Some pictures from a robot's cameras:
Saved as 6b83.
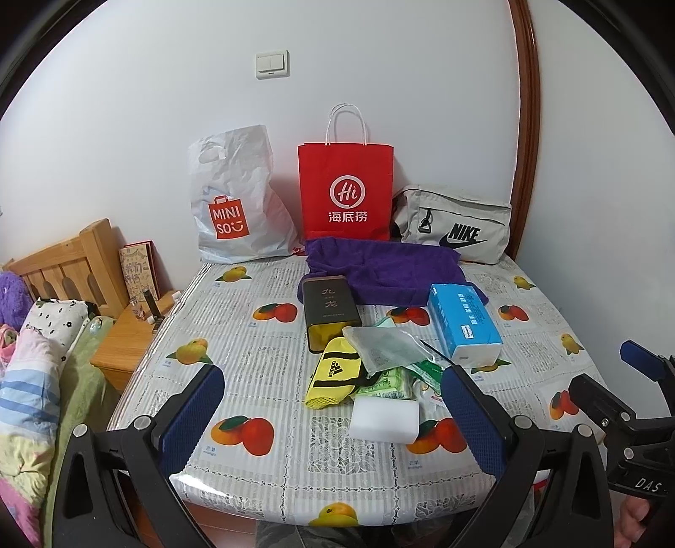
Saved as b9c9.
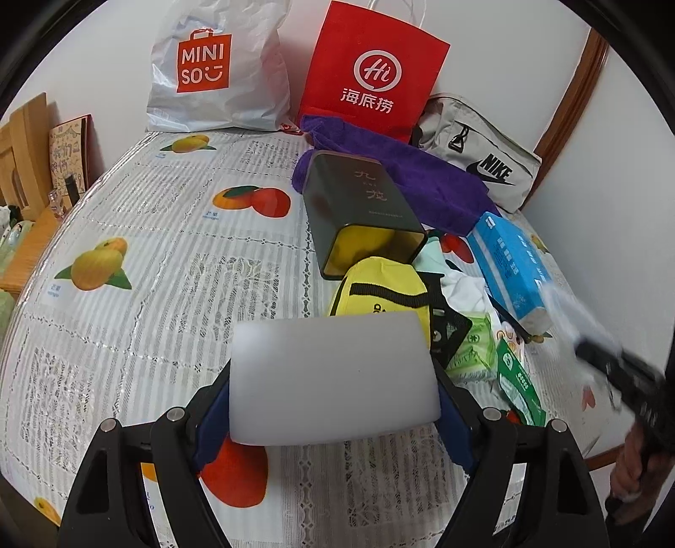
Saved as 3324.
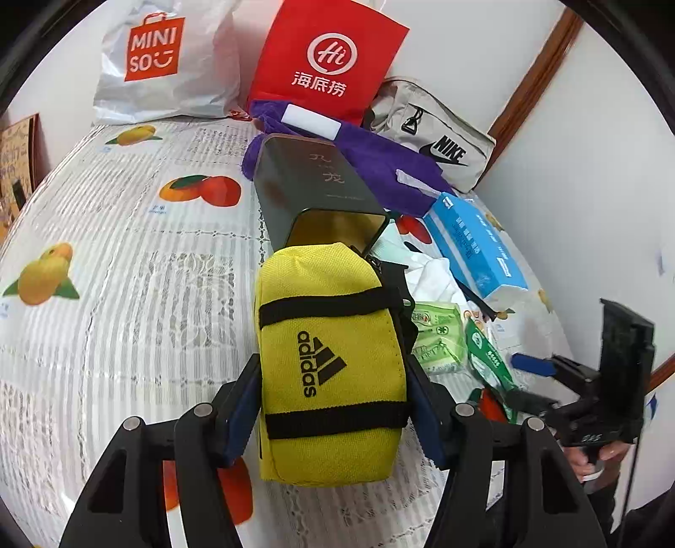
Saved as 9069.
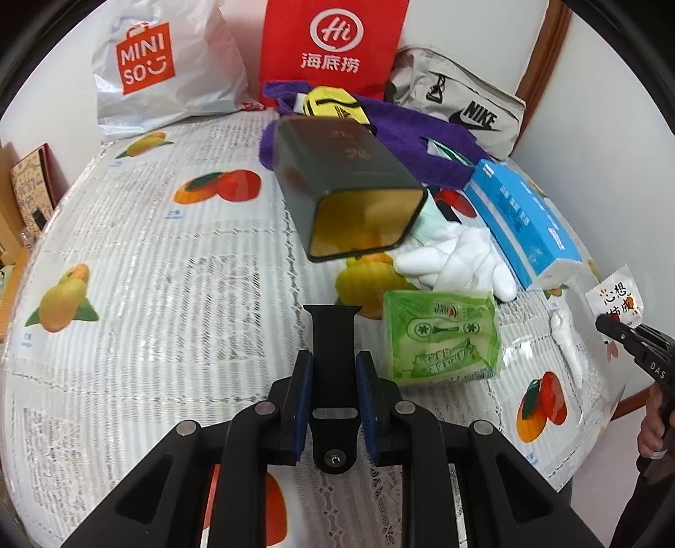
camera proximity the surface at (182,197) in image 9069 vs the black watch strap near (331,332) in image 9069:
The black watch strap near (331,332) in image 9069
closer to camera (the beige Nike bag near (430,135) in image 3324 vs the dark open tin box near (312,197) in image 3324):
The dark open tin box
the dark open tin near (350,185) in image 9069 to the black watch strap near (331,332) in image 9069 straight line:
8.1 cm
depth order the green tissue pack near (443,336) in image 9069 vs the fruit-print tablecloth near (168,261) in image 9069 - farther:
The fruit-print tablecloth
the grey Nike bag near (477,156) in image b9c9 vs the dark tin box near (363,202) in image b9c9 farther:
The grey Nike bag
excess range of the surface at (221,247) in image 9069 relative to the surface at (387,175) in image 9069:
2.4 cm
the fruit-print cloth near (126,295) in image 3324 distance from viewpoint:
13.4 cm
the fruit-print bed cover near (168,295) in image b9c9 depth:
16.6 cm
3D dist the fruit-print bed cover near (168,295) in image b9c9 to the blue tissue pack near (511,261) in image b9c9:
34.3 cm
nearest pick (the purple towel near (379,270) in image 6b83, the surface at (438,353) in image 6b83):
The surface at (438,353) in image 6b83
